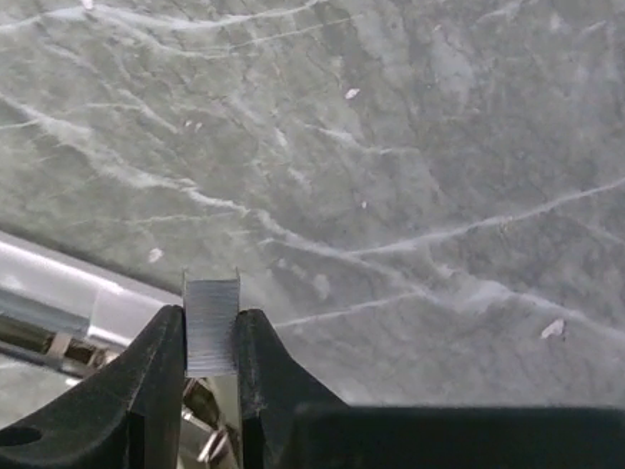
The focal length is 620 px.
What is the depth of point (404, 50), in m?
0.169
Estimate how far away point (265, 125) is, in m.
0.176
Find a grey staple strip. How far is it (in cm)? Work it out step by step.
Location: (210, 296)
Opposite edges: (211, 280), (211, 375)
Size in the image = 375 − 280 = 95 px
Physical size ≈ 2.2 cm
Distance from the camera = focal length × physical size ÷ size in the image = 620 × 2.2 ÷ 95 = 14.4 cm
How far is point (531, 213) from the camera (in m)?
0.195
